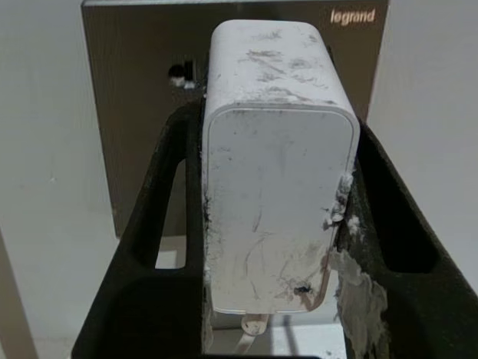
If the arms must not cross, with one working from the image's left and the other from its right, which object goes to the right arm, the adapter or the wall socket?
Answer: the adapter
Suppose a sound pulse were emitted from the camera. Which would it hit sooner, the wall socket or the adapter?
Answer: the adapter
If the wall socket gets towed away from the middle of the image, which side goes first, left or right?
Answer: left
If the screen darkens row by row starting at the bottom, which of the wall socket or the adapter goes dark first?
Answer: the adapter
